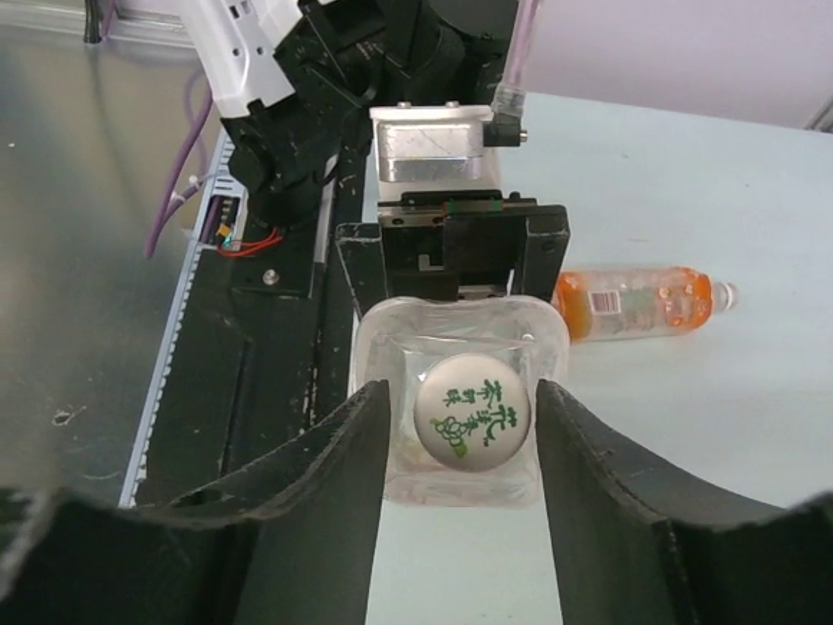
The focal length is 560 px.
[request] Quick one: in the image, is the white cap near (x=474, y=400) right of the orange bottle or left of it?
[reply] left
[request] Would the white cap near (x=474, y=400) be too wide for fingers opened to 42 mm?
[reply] no
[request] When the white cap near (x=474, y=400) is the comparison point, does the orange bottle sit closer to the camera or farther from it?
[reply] farther
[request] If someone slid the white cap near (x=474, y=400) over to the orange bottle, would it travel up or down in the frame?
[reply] up
